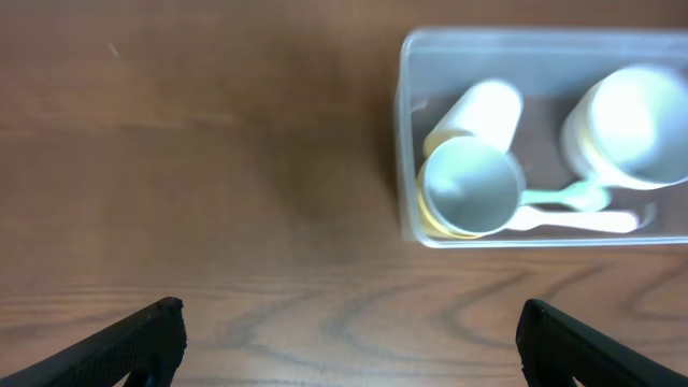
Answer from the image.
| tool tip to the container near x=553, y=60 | 35.0 cm |
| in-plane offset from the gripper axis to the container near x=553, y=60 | right: 19.8 cm; up: 4.3 cm |
